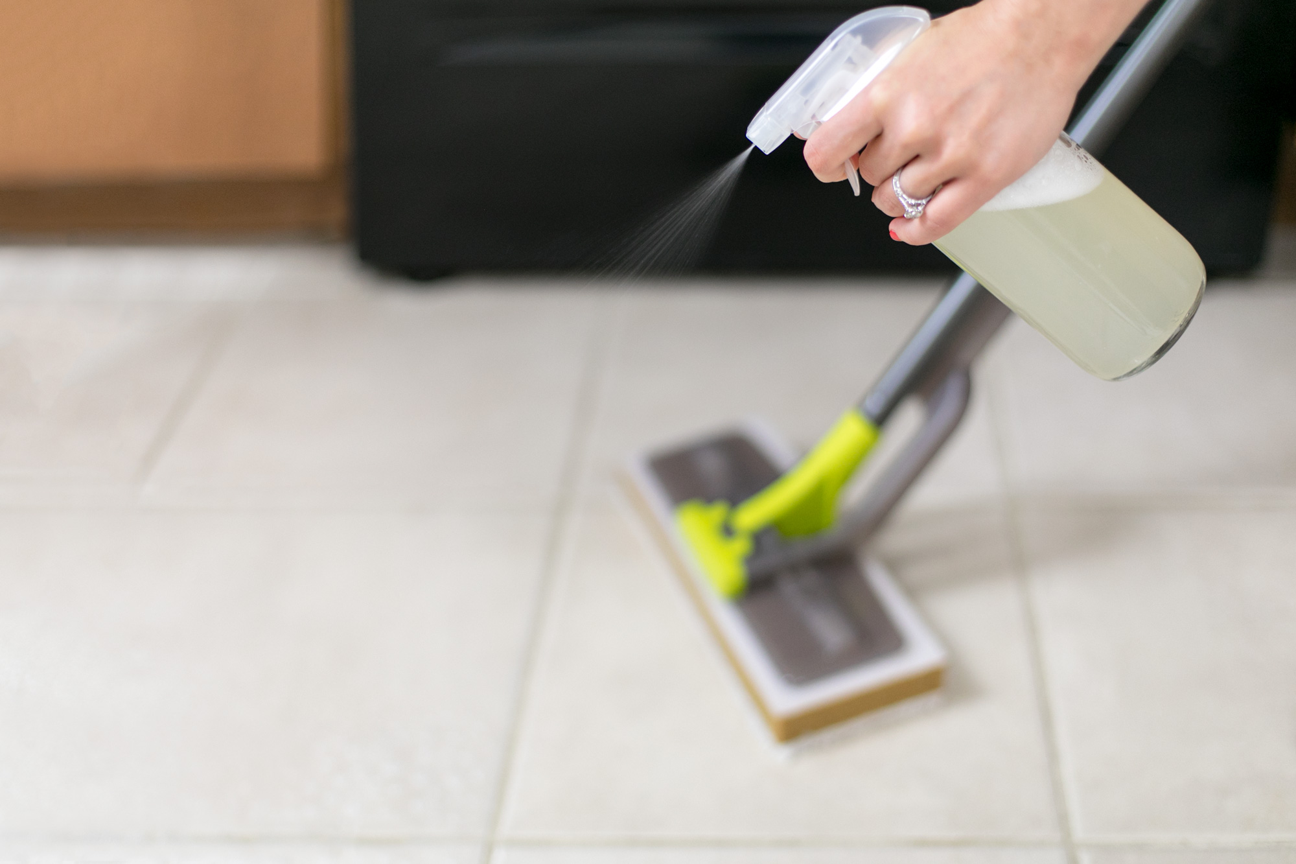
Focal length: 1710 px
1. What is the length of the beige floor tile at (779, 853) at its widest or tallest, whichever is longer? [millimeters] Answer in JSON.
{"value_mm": 300}
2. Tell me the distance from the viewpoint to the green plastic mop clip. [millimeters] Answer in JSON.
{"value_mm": 1031}
